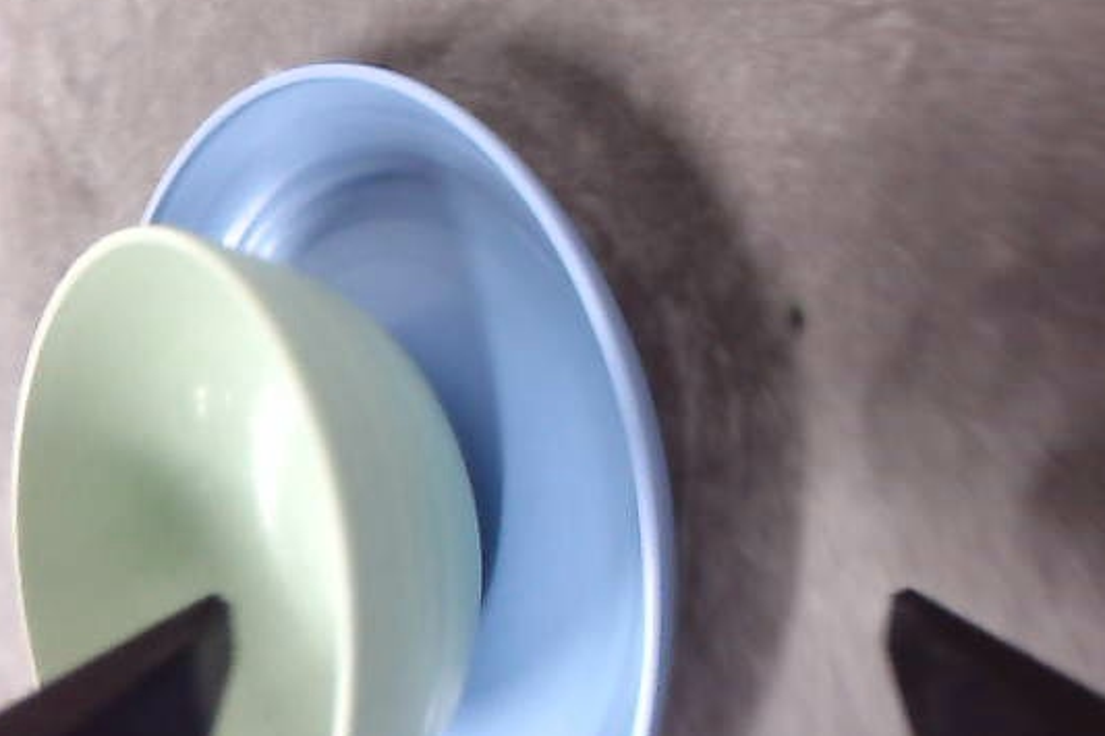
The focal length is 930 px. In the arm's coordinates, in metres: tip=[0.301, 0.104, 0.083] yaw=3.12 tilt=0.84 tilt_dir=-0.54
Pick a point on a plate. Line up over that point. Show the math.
Plate: pixel (542, 442)
Going straight down, the gripper lands at: (795, 568)
Offset right in the picture ≈ -0.055 m
Offset up in the picture ≈ 0.020 m
Picture right, in the arm's axes = (cos(yaw), sin(yaw)) = (cos(3.12), sin(3.12)) = (-1.000, 0.022)
Picture up, in the arm's axes = (-sin(yaw), cos(yaw)) = (-0.022, -1.000)
Move = offset right × picture right + offset up × picture up = -0.055 × (-1.000, 0.022) + 0.020 × (-0.022, -1.000) = (0.055, -0.021) m
Goal = tip + move = (0.301, 0.104) + (0.055, -0.021) = (0.356, 0.083) m
Distance to move = √(0.055² + (-0.021)²) = 0.059 m
Already lined up (within 0.02 m)? 0.059 ≥ 0.02, so no
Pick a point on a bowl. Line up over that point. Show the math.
Bowl: pixel (191, 504)
Going straight down, the gripper lands at: (795, 568)
Offset right in the picture ≈ -0.163 m
Offset up in the picture ≈ -0.001 m
Picture right, in the arm's axes = (cos(yaw), sin(yaw)) = (cos(3.12), sin(3.12)) = (-1.000, 0.022)
Picture up, in the arm's axes = (-sin(yaw), cos(yaw)) = (-0.022, -1.000)
Move = offset right × picture right + offset up × picture up = -0.163 × (-1.000, 0.022) + (-0.001) × (-0.022, -1.000) = (0.163, -0.003) m
Goal = tip + move = (0.301, 0.104) + (0.163, -0.003) = (0.464, 0.101) m
Distance to move = √(0.163² + (-0.003)²) = 0.163 m
Already lined up (within 0.02 m)? 0.163 ≥ 0.02, so no
